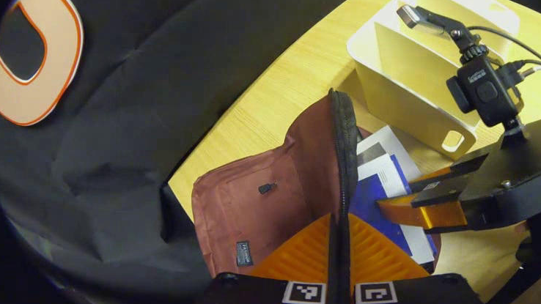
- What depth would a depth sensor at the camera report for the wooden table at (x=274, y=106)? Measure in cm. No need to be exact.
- about 55 cm
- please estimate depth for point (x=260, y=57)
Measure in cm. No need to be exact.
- about 54 cm
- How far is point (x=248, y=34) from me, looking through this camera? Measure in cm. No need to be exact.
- about 44 cm
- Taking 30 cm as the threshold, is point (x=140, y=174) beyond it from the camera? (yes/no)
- yes
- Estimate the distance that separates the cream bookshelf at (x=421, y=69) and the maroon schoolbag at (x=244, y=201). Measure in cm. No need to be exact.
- about 38 cm
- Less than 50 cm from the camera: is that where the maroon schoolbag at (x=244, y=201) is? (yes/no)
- yes
